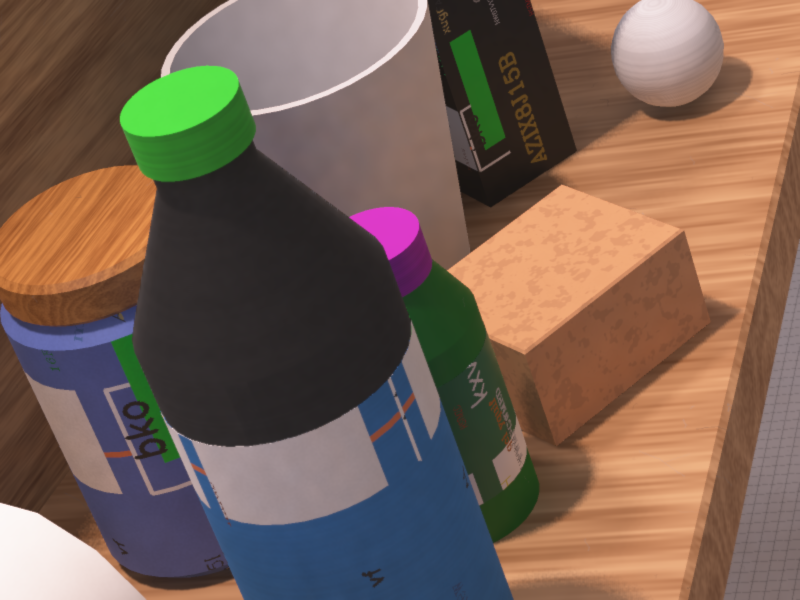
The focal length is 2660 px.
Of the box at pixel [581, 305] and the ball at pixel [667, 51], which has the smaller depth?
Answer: the box
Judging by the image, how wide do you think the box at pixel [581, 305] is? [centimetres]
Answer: roughly 7.1 centimeters
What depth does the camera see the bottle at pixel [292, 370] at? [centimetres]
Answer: roughly 63.8 centimeters
